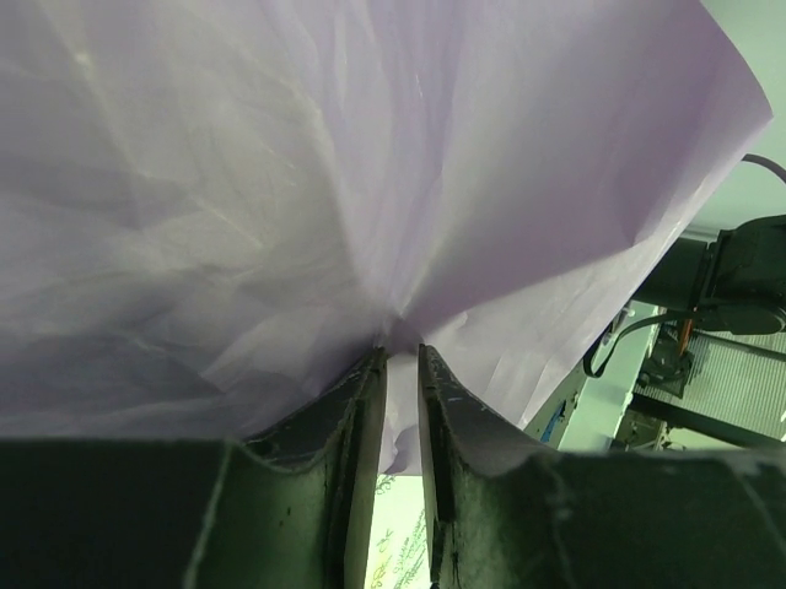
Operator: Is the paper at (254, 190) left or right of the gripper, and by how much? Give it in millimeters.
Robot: left by 28
